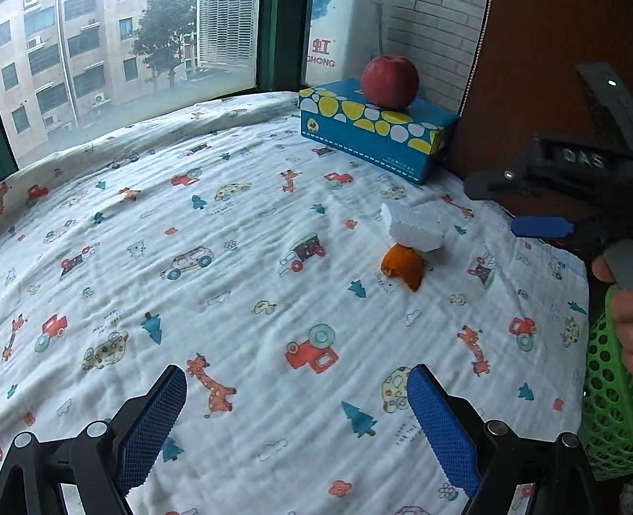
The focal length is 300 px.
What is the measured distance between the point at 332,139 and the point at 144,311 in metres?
0.36

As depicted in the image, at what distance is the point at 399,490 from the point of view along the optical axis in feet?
0.47

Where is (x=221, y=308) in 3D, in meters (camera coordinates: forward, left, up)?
(0.230, 0.077, -0.041)

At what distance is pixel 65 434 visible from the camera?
0.13m

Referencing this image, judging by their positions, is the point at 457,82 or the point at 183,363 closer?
the point at 183,363

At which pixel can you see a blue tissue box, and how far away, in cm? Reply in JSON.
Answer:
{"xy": [375, 129], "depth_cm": 37.9}

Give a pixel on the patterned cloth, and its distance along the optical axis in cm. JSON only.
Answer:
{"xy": [247, 268], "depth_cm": 26.1}

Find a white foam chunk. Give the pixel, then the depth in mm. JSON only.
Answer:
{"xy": [415, 232], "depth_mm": 265}

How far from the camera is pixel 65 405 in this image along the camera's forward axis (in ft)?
0.47

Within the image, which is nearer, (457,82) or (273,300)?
(273,300)

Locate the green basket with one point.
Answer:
(613, 408)

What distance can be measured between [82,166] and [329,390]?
0.48m

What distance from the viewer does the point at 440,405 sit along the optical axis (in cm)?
8.1

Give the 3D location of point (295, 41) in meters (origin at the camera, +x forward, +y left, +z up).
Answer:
(0.571, 0.037, 0.522)

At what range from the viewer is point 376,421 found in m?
0.18

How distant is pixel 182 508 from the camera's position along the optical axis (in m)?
0.12

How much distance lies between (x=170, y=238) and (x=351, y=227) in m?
0.19

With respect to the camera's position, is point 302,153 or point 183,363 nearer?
point 183,363

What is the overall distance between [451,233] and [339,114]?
0.752 feet

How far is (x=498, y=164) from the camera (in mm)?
361

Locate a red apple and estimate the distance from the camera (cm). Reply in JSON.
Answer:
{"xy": [390, 81], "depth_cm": 34.2}

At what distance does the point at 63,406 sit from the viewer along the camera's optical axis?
143 mm
